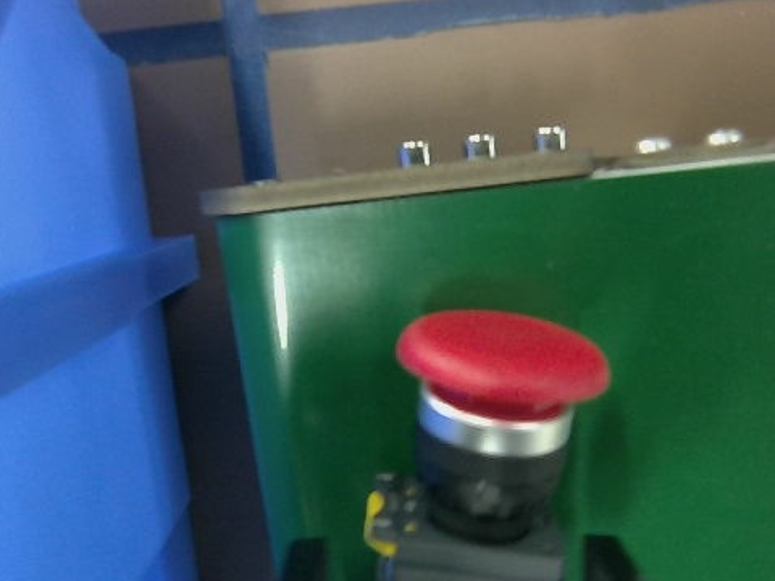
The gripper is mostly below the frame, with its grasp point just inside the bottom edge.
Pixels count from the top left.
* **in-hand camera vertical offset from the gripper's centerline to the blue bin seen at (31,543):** up 0.8 inches
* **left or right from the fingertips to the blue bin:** left
